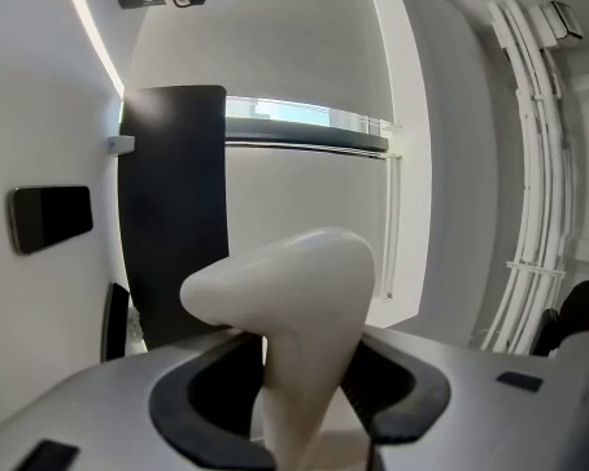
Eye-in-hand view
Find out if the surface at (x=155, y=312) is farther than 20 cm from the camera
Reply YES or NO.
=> YES.
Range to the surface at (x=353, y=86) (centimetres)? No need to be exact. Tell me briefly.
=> The surface at (x=353, y=86) sits 69 cm from the camera.
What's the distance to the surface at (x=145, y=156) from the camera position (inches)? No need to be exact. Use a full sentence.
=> The range from the camera to the surface at (x=145, y=156) is 14 in.
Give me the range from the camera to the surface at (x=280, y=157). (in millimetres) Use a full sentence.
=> Along the camera's viewing axis, the surface at (x=280, y=157) is 700 mm out.
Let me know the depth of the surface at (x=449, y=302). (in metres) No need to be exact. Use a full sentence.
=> The camera sees the surface at (x=449, y=302) at a depth of 0.94 m.
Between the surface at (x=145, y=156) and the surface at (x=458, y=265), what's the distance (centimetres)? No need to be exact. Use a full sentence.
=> The segment joining the surface at (x=145, y=156) and the surface at (x=458, y=265) has a length of 140 cm.
